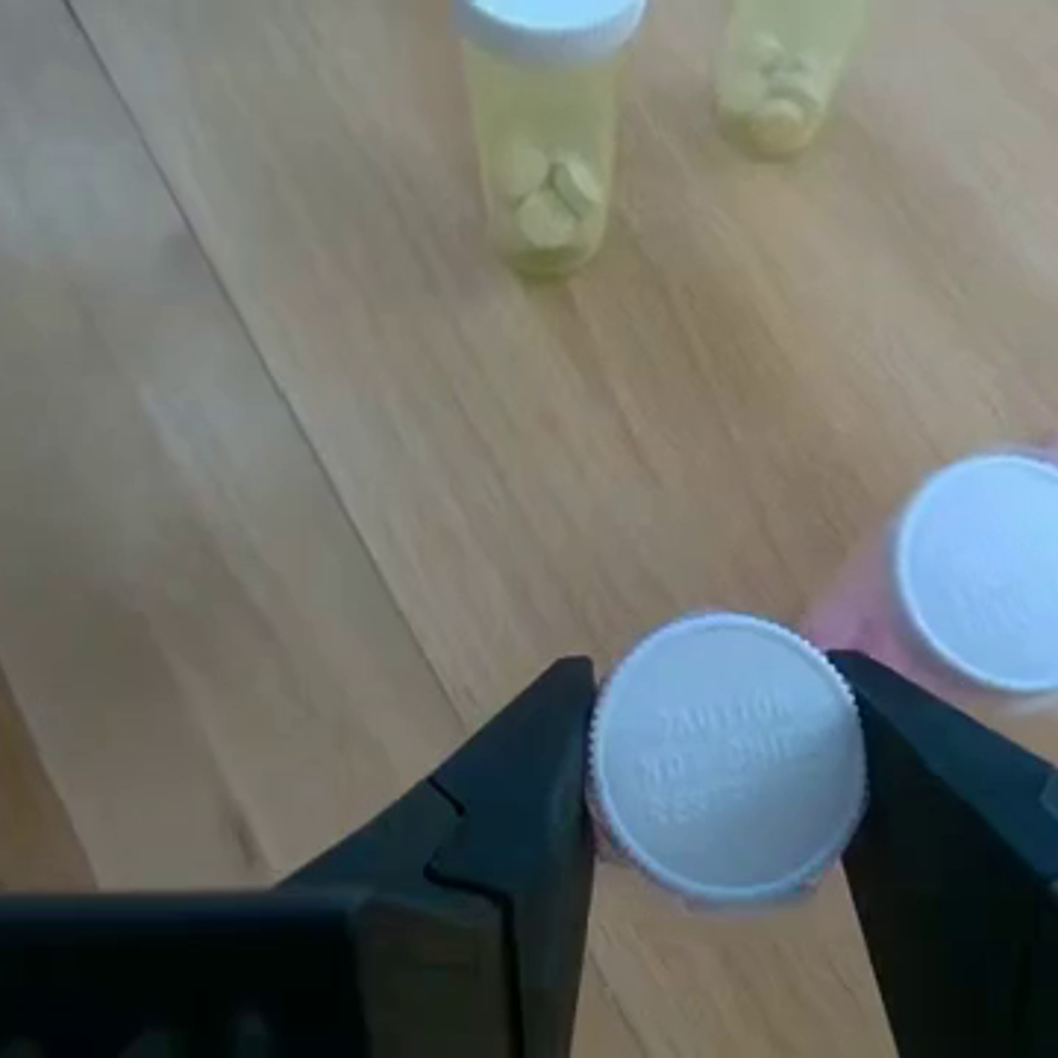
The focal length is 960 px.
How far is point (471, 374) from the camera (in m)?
0.169
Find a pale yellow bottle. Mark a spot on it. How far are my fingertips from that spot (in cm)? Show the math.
Where the fingertips would meet: pixel (723, 696), depth: about 10.9 cm
Pale yellow bottle: pixel (783, 60), depth: about 17.4 cm
Ahead = object depth - fingertip depth = 17.4 - 10.9 = 6.5 cm
Right of the fingertips: about 1.7 cm
Down from the fingertips: about -10.5 cm
Distance = sqrt(ahead^2 + right^2 + down^2) = sqrt(6.5^2 + 1.7^2 + (-10.5)^2) = 12.5 cm
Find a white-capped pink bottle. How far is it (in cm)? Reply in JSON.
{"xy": [980, 598], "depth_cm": 9.9}
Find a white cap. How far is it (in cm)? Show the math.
Position in the image: (724, 721)
Edges: (728, 615), (728, 903)
Apparent size = 903 - 615 = 288 px
True size: about 2.7 cm
Distance from the camera = focal length * true size / apparent size = 960 * 2.7 / 288 = 9.0 cm
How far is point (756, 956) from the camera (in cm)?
14.6
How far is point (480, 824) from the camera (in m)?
0.067
